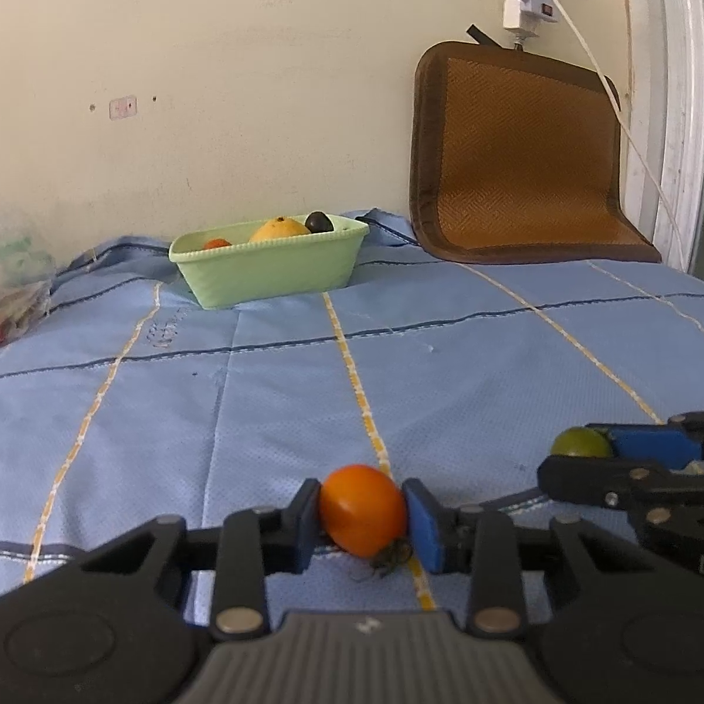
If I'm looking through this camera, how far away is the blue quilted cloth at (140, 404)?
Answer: 22.3 centimetres.
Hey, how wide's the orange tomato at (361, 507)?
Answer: 2.7 centimetres.
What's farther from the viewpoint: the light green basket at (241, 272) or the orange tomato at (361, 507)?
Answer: The light green basket.
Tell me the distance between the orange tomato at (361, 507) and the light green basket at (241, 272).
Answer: 25.0 centimetres.
